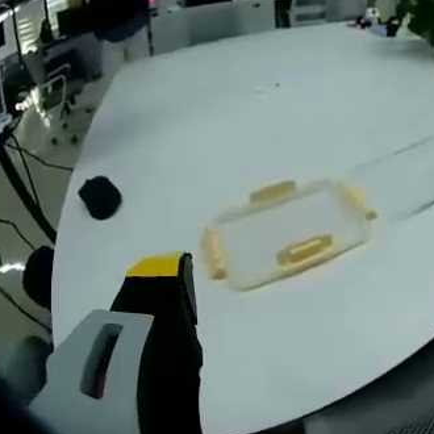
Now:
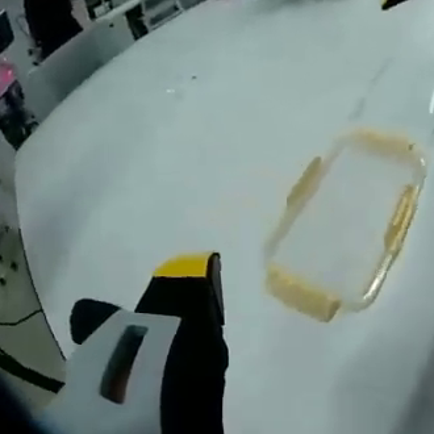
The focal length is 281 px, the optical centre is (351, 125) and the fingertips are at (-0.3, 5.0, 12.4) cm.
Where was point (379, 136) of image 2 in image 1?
[355, 196]
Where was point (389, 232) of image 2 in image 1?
[283, 255]
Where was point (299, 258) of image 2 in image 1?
[230, 233]
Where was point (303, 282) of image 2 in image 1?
[218, 246]
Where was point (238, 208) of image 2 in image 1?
[228, 186]
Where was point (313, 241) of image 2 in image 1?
[248, 231]
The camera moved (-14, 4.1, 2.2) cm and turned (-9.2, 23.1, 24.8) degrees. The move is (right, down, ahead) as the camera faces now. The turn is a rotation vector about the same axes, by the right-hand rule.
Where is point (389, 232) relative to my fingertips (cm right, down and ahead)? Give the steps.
Same point in image 1: (283, 255)
Lens distortion: large, but it has little effect on this depth
Without the rotation = (283, 255) rotated by (9.2, -23.1, -24.8) degrees = (219, 262)
Parallax in x = 219 - 389 = -170 px
Pixels from centre = 219 - 351 = -132 px
Depth = (focal length * move right - pixels from centre * move ahead) / parallax = (281 * (-14) - (-132) * 2.2) / (-170) = (-3934 - (-290.4)) / (-170) = -3643.6 / (-170) = 21.4 cm
Right of the camera ≈ 3.1 cm
Down from the camera ≈ 8.7 cm
From the fingertips = (right, down, depth) - fingertips = (3.1, 8.7, 21.4) - (-0.3, 5.0, 12.4) = (3.4, 3.7, 9.0) cm
If I closed now, would that point be between the fingertips? no
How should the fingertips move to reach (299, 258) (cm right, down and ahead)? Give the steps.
Same point in image 1: (230, 233)
Lens distortion: large, but it has little effect on this depth
Without the rotation = (230, 233) rotated by (9.2, -23.1, -24.8) degrees = (144, 279)
Parallax in x = 144 - 299 = -155 px
Pixels from centre = 144 - 351 = -207 px
Depth = (focal length * move right - pixels from centre * move ahead) / parallax = (281 * (-14) - (-207) * 2.2) / (-155) = (-3934 - (-455.4)) / (-155) = -3478.6 / (-155) = 22.4 cm
Right of the camera ≈ -4.6 cm
Down from the camera ≈ 11.7 cm
From the fingertips = (right, down, depth) - fingertips = (-4.6, 11.7, 22.4) - (-0.3, 5.0, 12.4) = (-4.3, 6.7, 10.0) cm
If I closed now, would that point be between the fingertips? no
